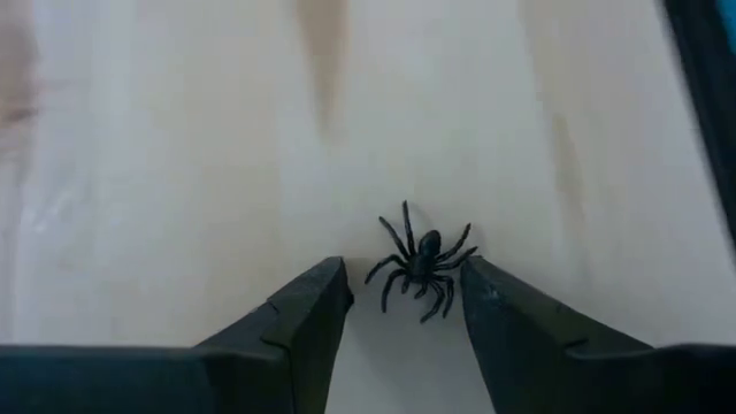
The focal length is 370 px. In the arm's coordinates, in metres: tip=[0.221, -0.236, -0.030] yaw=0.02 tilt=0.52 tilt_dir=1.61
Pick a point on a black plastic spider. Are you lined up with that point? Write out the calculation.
Black plastic spider: pixel (422, 263)
Where the gripper would land: (405, 275)
Offset right in the image ≈ 0.003 m
Offset up in the image ≈ 0.003 m
Image right, in the arm's axes = (cos(yaw), sin(yaw)) = (cos(0.02), sin(0.02)) = (1.000, 0.020)
Image up, in the arm's axes = (-sin(yaw), cos(yaw)) = (-0.020, 1.000)
Move = offset right × image right + offset up × image up = 0.003 × (1.000, 0.020) + 0.003 × (-0.020, 1.000) = (0.003, 0.003) m
New position = tip + move = (0.221, -0.236) + (0.003, 0.003) = (0.224, -0.233) m
Length of the move = √(0.003² + 0.003²) = 0.004 m
Lined up (within 0.02 m)? 0.004 < 0.02, so yes
